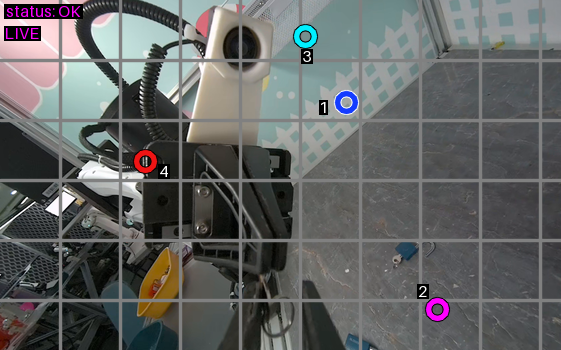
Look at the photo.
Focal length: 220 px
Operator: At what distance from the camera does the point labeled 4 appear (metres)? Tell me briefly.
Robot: Roughly 0.127 m from the viewpoint.
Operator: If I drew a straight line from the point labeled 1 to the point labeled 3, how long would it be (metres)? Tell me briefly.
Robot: roughly 0.229 m
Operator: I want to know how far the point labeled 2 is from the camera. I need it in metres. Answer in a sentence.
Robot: The depth is 0.307 m.
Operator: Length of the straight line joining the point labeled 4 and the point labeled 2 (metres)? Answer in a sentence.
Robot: That's roughly 0.386 m.
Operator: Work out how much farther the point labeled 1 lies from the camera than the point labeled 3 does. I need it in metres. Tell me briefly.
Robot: by 0.102 m
